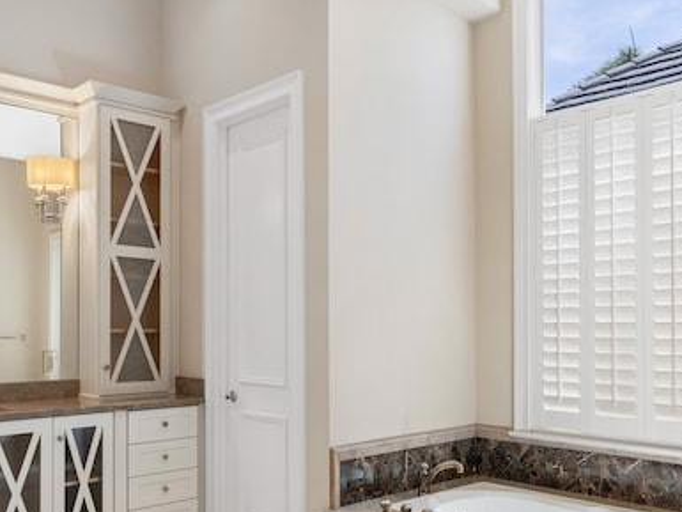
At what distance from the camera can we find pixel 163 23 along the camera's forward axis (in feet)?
13.7

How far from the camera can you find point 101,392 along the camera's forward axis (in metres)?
3.46

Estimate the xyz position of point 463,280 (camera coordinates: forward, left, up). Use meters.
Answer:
(3.68, -0.64, -0.14)

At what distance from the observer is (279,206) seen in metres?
3.39

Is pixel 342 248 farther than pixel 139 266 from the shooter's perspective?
No

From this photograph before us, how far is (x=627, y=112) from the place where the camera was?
329 cm

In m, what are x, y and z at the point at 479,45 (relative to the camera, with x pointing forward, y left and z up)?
(3.84, -0.72, 1.10)

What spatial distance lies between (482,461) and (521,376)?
50 centimetres

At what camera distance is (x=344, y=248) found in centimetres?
308

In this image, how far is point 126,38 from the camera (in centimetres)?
400

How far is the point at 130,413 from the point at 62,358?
54 centimetres

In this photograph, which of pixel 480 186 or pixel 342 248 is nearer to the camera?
pixel 342 248

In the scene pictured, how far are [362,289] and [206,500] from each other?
1448mm

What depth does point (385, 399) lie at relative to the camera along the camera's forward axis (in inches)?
126

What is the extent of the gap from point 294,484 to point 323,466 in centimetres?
20

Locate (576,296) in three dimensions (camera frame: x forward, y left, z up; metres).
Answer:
(3.36, -1.11, -0.20)

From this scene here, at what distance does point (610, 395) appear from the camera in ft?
10.5

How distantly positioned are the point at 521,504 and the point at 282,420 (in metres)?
1.16

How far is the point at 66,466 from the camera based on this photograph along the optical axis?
3.08 m

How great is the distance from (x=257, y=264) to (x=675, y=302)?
1908 millimetres

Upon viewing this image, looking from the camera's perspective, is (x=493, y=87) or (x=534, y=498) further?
(x=493, y=87)
